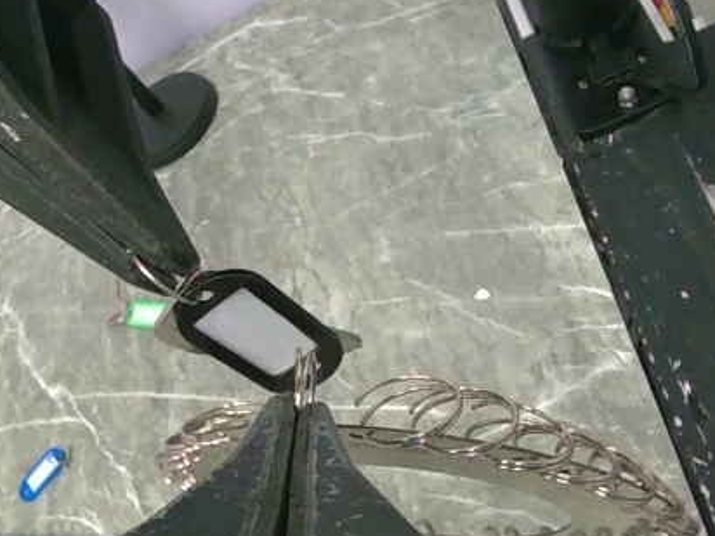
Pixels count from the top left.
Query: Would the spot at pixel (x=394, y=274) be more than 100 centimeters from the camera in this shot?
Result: No.
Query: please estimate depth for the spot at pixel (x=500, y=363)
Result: 44.6 centimeters.
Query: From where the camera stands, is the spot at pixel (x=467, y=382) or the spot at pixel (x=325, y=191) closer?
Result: The spot at pixel (x=467, y=382).
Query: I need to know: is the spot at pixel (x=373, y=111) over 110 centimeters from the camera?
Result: No.
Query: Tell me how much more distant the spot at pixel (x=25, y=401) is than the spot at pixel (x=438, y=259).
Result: 11.0 centimeters.
